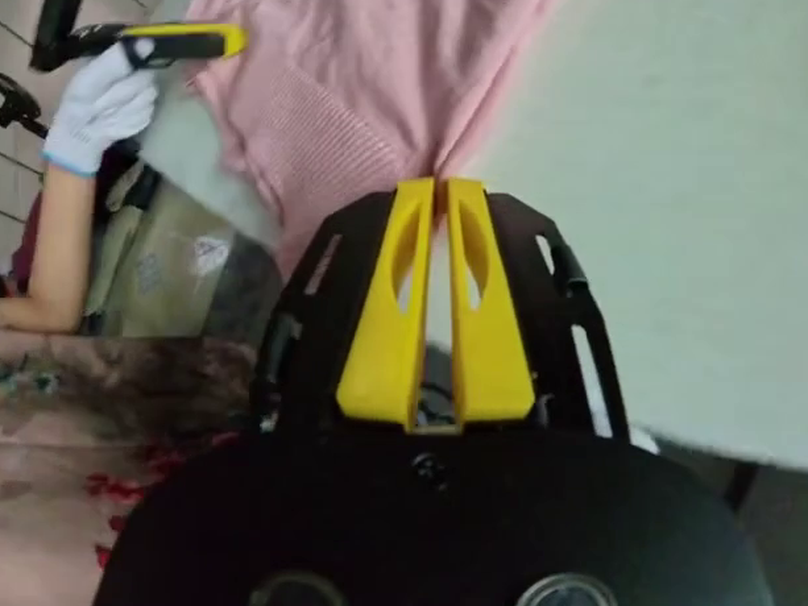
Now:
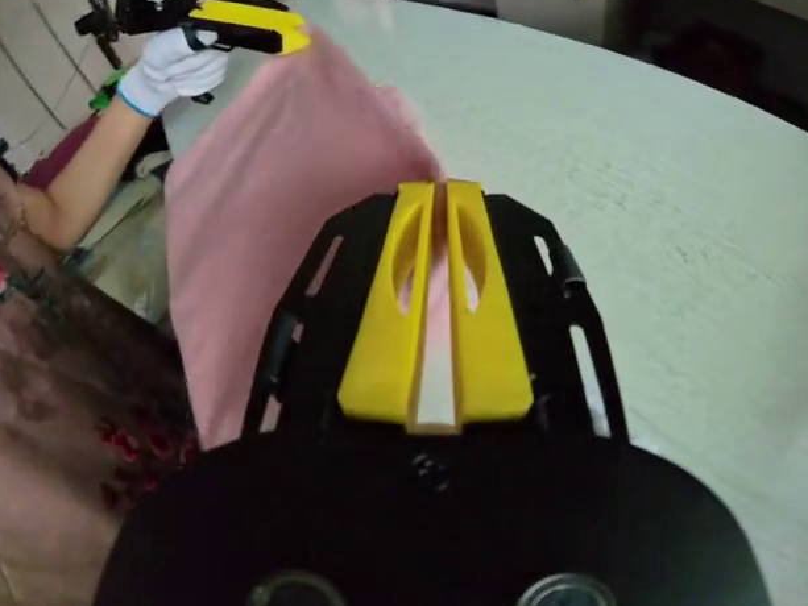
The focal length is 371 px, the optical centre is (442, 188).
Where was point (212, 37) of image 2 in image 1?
moved
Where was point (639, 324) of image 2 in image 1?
[724, 66]
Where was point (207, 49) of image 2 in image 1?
moved
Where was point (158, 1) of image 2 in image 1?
moved
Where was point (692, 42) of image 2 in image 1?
out of view
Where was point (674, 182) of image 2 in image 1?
out of view
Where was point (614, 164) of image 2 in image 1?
out of view
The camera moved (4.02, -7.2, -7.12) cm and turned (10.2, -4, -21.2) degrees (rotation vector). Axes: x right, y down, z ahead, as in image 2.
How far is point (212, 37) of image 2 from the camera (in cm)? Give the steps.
Same point in image 1: it moved, so can't triangulate
Depth ≈ 27.1 cm
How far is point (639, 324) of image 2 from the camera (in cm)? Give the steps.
Same point in image 1: (724, 66)
Lens distortion: too large to triangulate
Depth ≈ 23.1 cm
